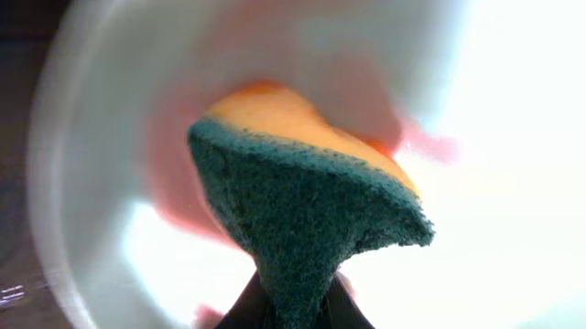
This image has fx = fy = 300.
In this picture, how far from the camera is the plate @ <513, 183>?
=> Maybe 9.6 cm.
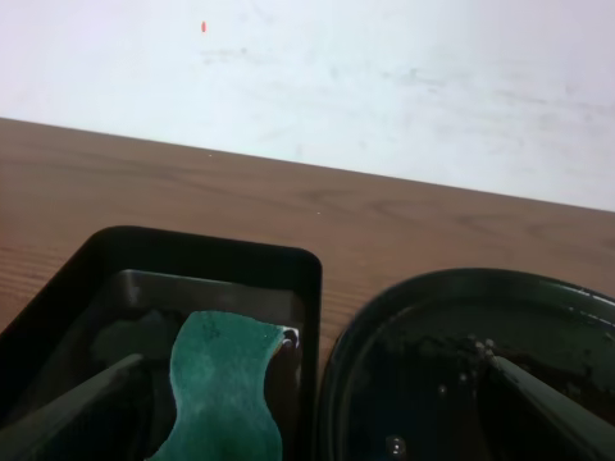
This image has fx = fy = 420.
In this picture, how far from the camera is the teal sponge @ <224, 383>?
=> Maybe 24.6 cm.
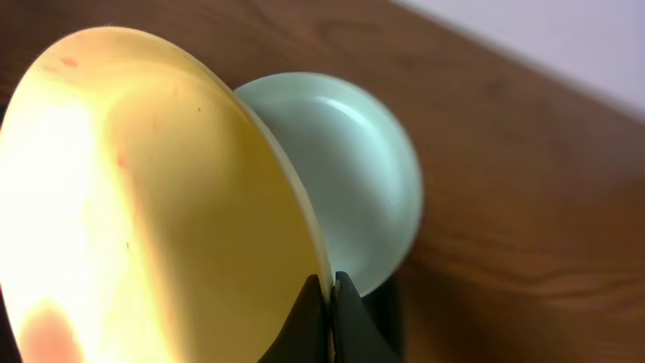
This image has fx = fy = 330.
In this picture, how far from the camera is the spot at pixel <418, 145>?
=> Maybe 36.7 cm.
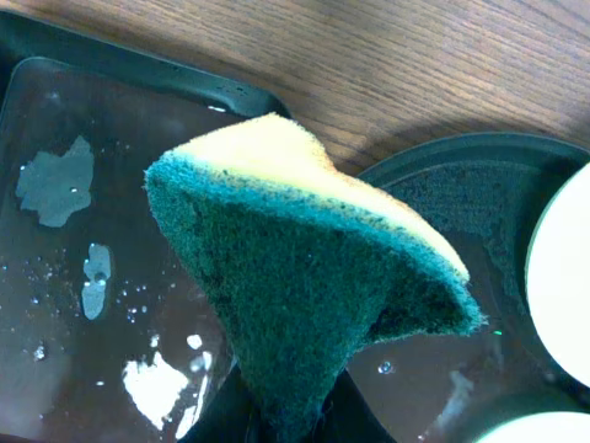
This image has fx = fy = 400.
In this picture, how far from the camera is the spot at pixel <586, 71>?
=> Maybe 29.8 cm.
